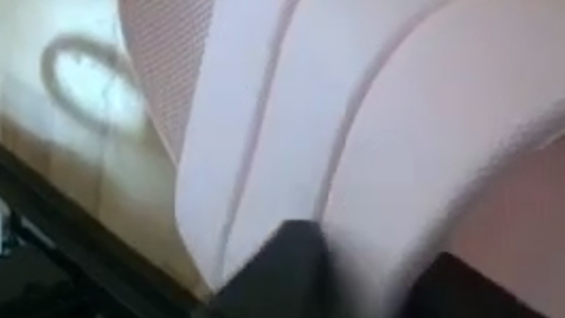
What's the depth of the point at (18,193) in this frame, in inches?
roughly 10.4 in
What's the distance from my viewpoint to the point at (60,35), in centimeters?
roughly 25.2 cm
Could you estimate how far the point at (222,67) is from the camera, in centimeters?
roughly 12.3 cm
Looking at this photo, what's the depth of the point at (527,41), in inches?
roughly 3.3 in
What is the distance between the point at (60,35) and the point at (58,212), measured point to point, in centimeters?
roughly 6.6 cm
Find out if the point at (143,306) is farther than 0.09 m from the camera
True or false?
true
